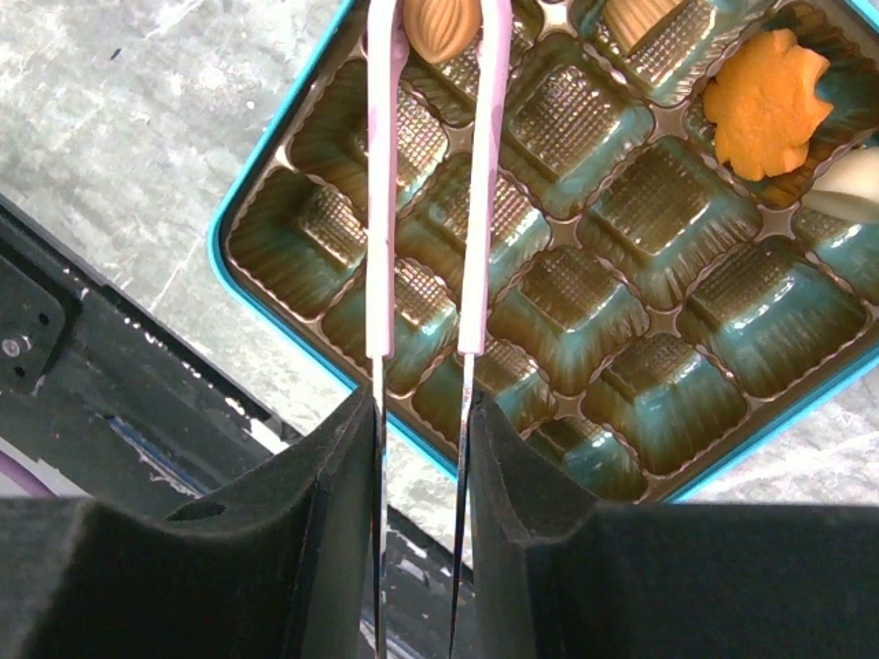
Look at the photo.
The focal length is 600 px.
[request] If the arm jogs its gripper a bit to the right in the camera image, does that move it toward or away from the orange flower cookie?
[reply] toward
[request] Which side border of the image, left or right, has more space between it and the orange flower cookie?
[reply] left
